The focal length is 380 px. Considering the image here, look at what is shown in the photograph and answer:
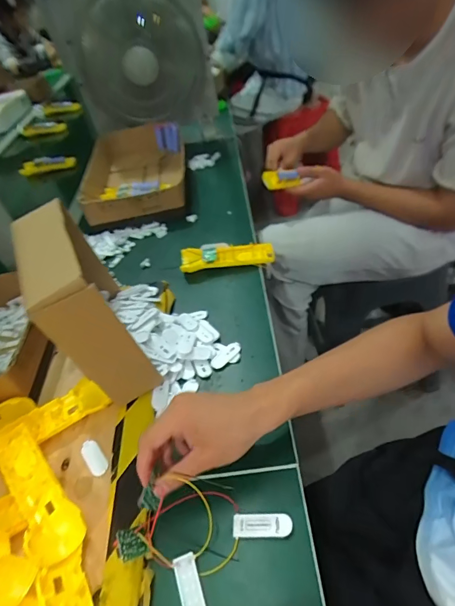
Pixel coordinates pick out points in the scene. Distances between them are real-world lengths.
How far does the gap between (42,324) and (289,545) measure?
0.314 meters

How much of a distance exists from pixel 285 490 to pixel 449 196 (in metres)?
0.664

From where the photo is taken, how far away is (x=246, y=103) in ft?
5.585

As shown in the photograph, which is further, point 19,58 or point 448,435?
point 19,58

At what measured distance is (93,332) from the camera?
398 mm

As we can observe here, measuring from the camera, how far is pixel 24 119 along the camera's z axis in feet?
5.414

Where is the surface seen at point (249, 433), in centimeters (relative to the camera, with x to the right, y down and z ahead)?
(2.1, 12.8, 37.3)

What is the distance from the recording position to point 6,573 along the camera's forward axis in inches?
13.06

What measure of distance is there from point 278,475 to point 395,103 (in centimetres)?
73.2

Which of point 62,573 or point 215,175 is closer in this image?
point 62,573

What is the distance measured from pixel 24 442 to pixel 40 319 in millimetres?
180

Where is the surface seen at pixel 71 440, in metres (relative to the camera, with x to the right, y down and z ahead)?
(-0.190, 0.167, 0.466)

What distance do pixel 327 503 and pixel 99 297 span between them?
1.186 ft

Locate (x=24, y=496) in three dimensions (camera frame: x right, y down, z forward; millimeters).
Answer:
(-212, 203, 400)

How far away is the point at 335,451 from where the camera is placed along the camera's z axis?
1.134m

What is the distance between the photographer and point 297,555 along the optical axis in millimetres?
356

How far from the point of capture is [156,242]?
30.66 inches

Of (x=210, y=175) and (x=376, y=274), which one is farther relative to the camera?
(x=210, y=175)

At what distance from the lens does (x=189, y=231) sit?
0.792 m

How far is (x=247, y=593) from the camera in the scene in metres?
0.344

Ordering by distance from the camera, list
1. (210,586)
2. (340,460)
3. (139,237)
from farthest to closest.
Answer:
(340,460), (139,237), (210,586)

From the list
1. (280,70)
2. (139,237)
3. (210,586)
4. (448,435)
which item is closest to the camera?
(210,586)

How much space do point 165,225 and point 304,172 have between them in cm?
32.5
